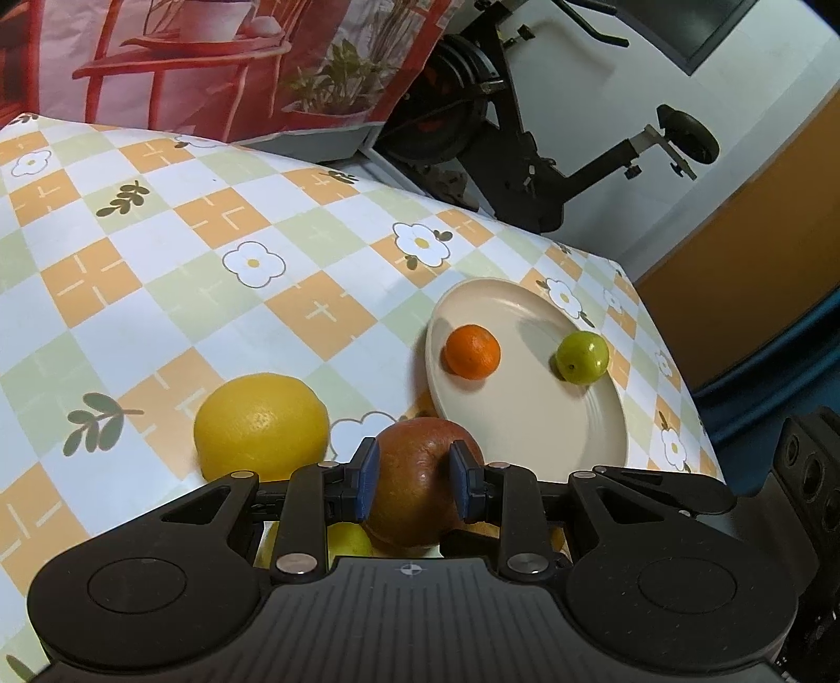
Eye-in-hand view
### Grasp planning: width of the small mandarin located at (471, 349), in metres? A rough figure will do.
0.04 metres.

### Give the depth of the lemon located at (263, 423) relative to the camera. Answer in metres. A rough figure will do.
0.14 metres.

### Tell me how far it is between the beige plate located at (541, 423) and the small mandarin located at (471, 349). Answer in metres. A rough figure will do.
0.09 metres.

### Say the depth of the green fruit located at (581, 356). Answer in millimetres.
302 millimetres.

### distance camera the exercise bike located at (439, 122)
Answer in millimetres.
1118 millimetres.

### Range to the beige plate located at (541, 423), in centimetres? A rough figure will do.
29 centimetres.

